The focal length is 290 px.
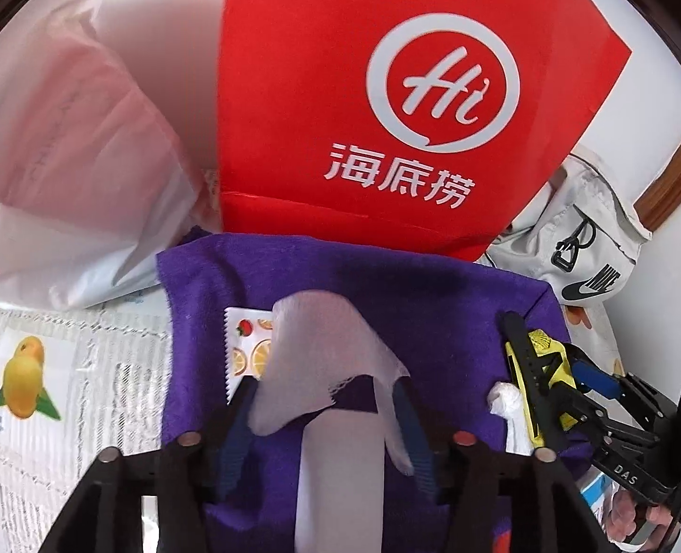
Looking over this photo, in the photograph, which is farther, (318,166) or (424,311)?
(424,311)

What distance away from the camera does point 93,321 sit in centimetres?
14.7

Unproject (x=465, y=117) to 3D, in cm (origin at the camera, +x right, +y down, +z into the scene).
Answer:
(6.9, -8.9, 13.2)

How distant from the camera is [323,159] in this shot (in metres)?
0.158

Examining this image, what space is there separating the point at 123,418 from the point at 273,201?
0.172 meters

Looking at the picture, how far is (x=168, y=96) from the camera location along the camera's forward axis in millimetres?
152

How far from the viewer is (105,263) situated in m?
0.127

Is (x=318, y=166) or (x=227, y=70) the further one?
(x=318, y=166)

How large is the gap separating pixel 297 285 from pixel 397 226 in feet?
0.270

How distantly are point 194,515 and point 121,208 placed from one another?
144 millimetres

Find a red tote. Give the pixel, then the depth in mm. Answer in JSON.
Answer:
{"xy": [379, 123], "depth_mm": 139}

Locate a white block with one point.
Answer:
(341, 491)

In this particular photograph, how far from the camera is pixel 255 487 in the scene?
122 mm

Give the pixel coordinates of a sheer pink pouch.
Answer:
[322,354]

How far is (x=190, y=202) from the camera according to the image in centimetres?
17.7

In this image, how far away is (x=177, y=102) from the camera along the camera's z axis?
0.155 m

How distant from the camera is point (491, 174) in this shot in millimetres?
165

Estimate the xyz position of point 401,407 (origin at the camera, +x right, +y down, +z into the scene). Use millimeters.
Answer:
(23, 48, 98)

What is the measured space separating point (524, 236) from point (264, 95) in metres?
0.269

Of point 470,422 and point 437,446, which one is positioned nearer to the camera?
point 437,446
